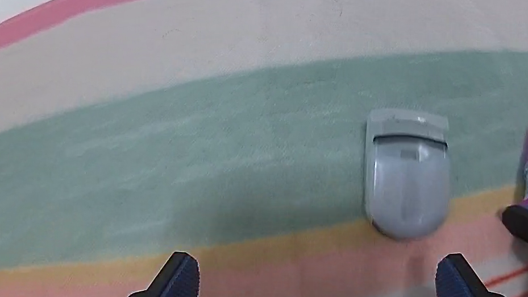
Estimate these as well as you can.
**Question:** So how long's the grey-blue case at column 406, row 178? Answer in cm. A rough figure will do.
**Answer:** 6 cm

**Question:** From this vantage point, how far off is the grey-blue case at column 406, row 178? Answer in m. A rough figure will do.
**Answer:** 0.14 m

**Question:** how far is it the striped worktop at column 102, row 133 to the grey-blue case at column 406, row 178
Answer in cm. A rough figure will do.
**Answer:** 15 cm

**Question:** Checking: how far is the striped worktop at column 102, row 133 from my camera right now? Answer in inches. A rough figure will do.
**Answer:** 6 in

